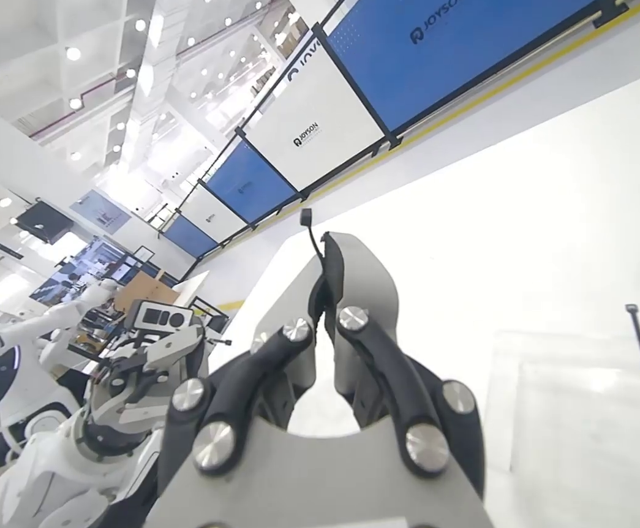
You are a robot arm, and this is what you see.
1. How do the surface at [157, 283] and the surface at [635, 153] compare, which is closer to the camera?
The surface at [635, 153].
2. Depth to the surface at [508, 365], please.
0.23 metres.
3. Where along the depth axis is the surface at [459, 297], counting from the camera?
0.30 metres.
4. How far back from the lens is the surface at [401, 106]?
2.18 metres.
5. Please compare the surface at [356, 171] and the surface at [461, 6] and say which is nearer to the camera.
The surface at [461, 6].
